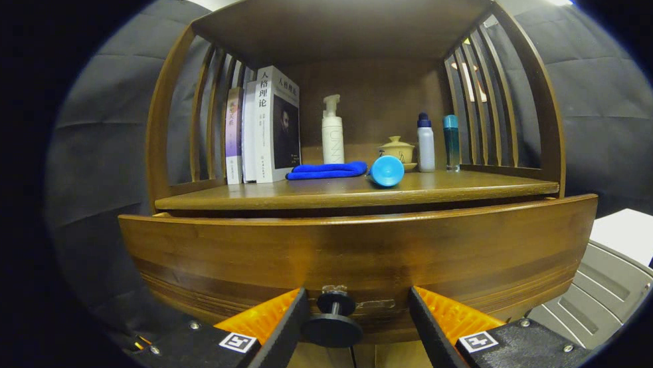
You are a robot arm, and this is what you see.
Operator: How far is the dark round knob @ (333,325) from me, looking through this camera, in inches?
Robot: 4
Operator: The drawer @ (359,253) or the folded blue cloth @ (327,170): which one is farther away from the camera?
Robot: folded blue cloth
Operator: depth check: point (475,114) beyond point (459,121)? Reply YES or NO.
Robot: NO
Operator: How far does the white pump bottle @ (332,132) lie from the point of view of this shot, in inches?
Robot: 17
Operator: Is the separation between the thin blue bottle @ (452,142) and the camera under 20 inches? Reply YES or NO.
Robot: YES
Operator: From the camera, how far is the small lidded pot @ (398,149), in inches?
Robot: 16
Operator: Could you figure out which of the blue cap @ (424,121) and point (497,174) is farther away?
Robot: blue cap @ (424,121)
